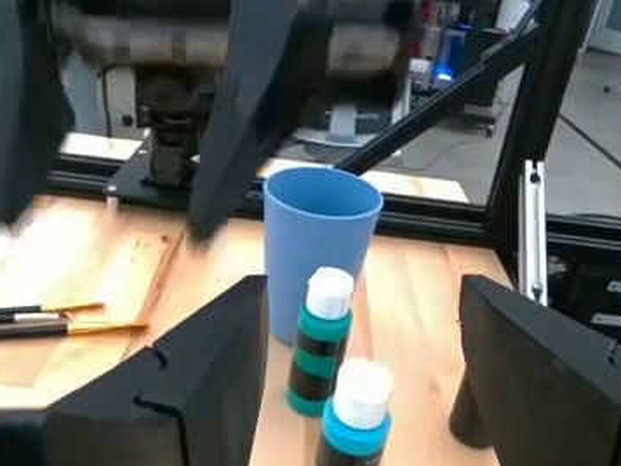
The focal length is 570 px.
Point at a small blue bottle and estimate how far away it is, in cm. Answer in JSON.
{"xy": [355, 412], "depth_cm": 26.6}
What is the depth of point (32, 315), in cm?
41.7
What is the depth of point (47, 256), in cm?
49.9
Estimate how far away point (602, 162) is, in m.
3.674
